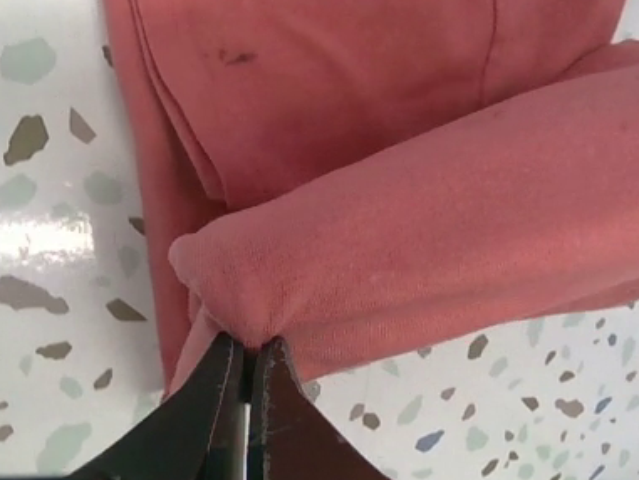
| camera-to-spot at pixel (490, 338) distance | 0.38 m |
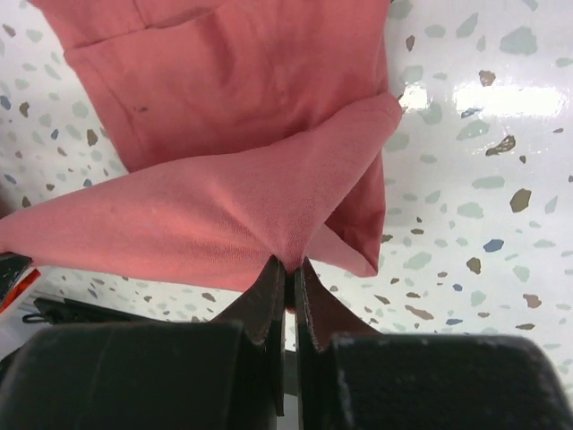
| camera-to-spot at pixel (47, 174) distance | 0.39 m |
